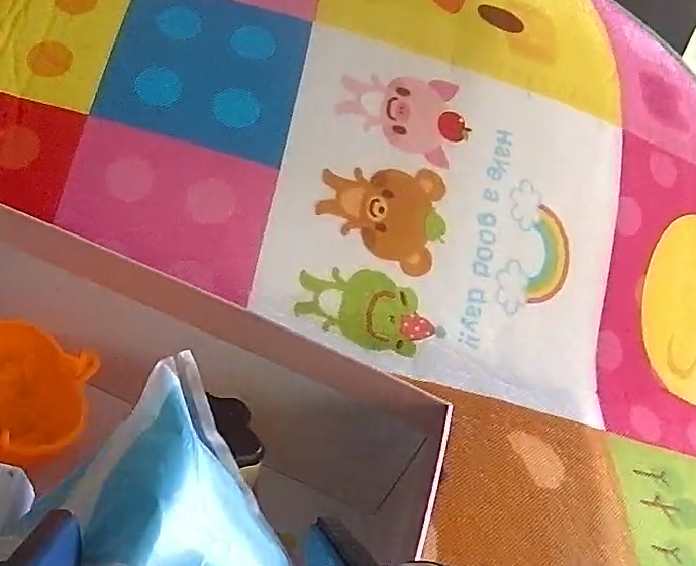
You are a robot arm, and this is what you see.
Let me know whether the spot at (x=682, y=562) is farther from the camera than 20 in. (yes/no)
no

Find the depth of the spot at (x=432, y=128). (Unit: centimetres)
41.1 cm

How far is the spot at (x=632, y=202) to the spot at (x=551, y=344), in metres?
0.109 m

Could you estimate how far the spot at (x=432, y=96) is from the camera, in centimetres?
41.7 cm

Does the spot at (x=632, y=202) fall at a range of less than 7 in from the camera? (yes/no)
no

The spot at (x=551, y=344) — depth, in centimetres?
40.9 cm

